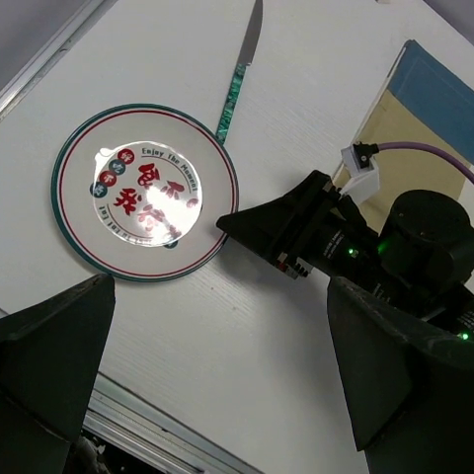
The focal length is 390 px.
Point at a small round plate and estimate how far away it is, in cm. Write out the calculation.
Pixel: (144, 182)
Endpoints: (51, 193), (237, 193)
Size in pixels = 237 - 51 = 186 px
True size ≈ 20.1 cm
Distance from the camera = focal length * true size / size in pixels = 390 * 20.1 / 186 = 42.1 cm
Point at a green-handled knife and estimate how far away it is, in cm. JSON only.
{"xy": [252, 35], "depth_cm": 50.7}
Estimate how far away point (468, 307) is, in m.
0.315
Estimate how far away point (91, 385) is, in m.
0.129
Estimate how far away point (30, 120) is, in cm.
42.0
